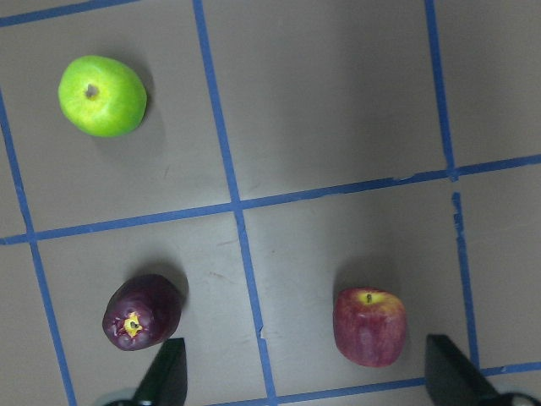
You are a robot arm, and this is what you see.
Left or right: which direction should I push the dark purple apple @ (x=141, y=316) to close its gap with the photo's centre line?

right

If crop_x is updated from the dark purple apple @ (x=141, y=316)'s center x to the red apple @ (x=368, y=315)'s center x, does the crop move toward the left or right?

right

If this photo were rotated 90 degrees clockwise, would the red apple @ (x=368, y=315) be above or below the green apple @ (x=102, y=95)?

below

